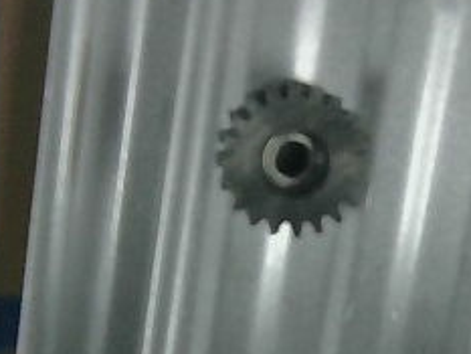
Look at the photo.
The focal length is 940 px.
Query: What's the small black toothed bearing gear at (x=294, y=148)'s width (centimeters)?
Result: 2.2 cm
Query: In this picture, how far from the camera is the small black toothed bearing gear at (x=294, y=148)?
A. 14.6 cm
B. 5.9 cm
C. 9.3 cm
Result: A. 14.6 cm
